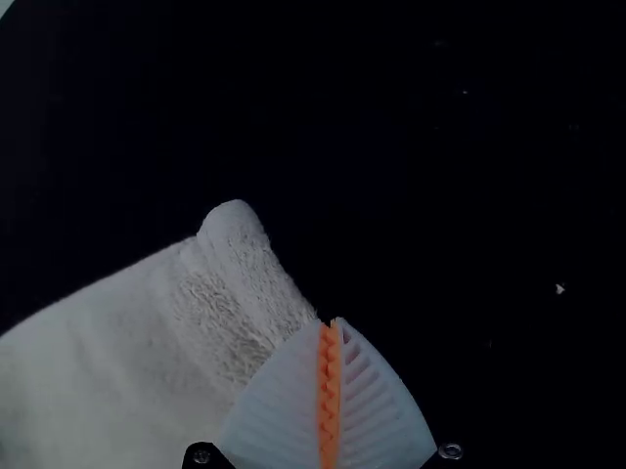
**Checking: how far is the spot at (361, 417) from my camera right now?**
11.3 cm

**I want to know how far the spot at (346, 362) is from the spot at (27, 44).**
37.1 cm

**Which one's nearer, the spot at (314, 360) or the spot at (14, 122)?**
The spot at (314, 360)

